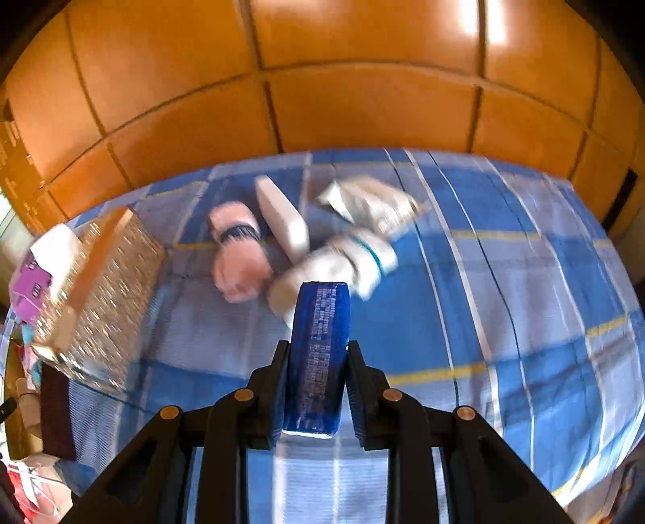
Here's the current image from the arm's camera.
Depth reading at point 470,100?
A: 0.195 metres
B: 0.303 metres
B
Between point 258,162 and point 261,77, how far is it?
A: 0.275 metres
B: 0.163 metres
B
distance point 246,134 and point 470,100
A: 0.930 metres
B: 0.434 metres
B
which of point 261,77 and point 246,134 does the camera see from farther away
A: point 261,77
B: point 246,134
B
Does point 258,162 or point 513,271 sit farther from the camera?
A: point 258,162
B: point 513,271
A
